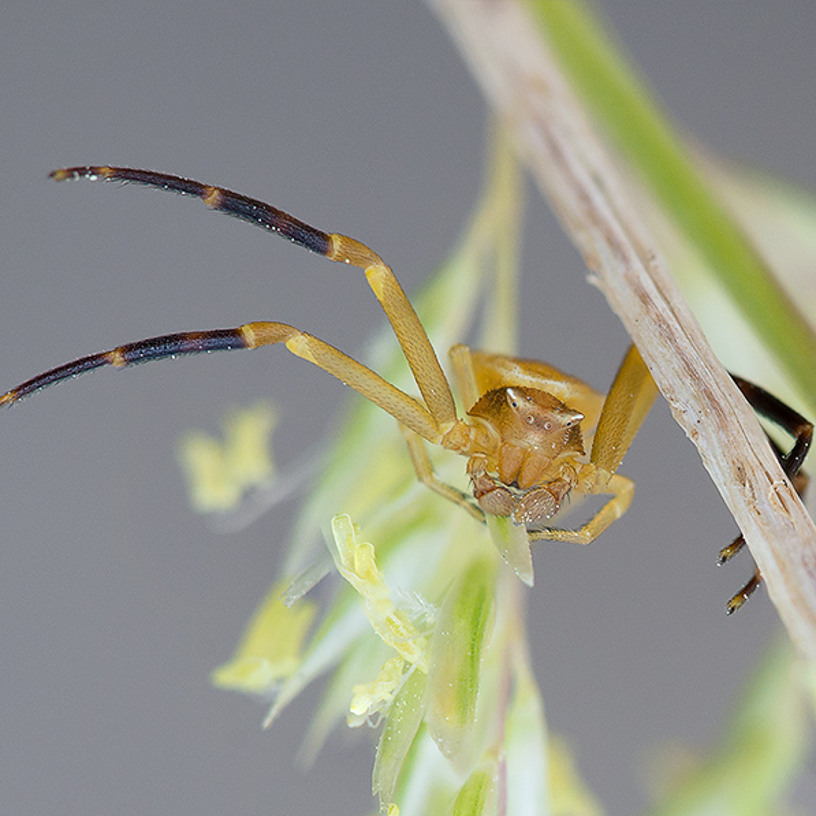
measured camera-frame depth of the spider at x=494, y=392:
1.5 in
